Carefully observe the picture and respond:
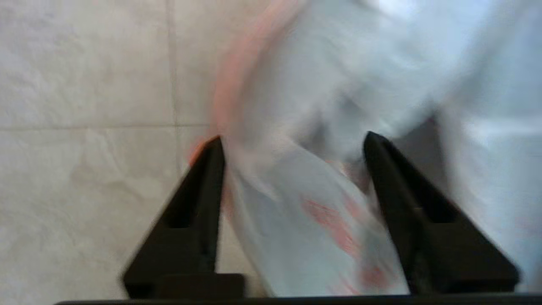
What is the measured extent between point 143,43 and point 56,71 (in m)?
0.103

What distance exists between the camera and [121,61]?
1.101 ft

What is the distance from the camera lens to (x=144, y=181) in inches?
15.25

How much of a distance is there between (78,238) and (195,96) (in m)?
0.258

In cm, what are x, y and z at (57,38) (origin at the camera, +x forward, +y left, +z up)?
(30.9, 24.0, 13.2)

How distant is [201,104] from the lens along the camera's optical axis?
38.1 centimetres

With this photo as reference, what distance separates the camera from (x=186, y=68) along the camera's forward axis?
0.361 metres

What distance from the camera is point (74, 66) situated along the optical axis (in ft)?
1.057

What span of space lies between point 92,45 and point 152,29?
0.234 feet

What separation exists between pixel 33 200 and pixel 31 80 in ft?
0.496

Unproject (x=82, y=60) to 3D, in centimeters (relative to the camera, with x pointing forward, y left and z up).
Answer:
(32.3, 22.1, 11.2)

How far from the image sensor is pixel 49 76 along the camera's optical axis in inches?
12.50

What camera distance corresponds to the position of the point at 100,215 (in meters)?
0.384

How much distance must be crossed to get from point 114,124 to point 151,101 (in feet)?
0.180

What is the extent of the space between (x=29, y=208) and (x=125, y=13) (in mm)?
275

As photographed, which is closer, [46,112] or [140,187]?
[46,112]

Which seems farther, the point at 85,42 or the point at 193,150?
the point at 193,150

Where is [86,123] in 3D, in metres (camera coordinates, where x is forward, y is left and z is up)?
(0.344, 0.230, 0.041)

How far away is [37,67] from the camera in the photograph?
0.311 meters

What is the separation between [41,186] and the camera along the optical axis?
0.349 m
